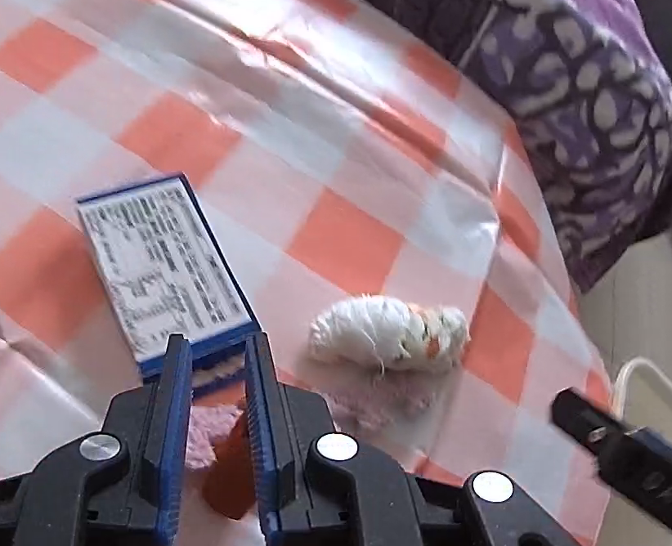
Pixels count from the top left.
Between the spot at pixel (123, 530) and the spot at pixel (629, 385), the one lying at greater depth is the spot at pixel (629, 385).
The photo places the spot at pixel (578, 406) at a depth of 20.0 cm.
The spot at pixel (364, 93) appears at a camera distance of 34.0 cm.
